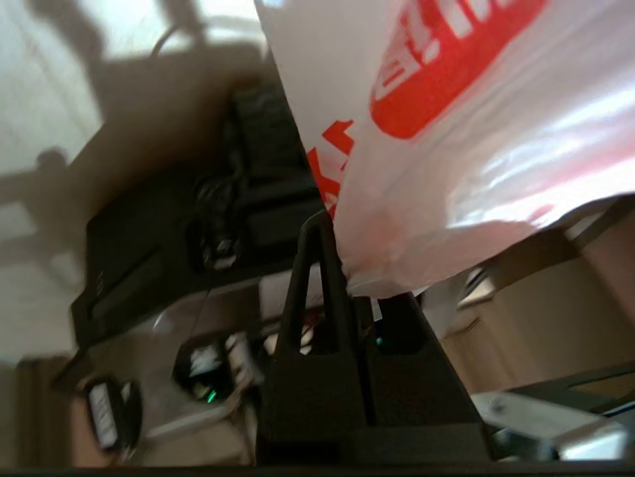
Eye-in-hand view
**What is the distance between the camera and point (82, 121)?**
0.457 m, roughly.

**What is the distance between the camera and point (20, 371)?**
0.873 m, roughly.

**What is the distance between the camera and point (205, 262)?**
0.344 m, roughly.

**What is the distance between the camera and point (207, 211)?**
0.325 m, roughly.

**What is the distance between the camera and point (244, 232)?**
0.349 m, roughly.

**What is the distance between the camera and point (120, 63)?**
0.416 m, roughly.

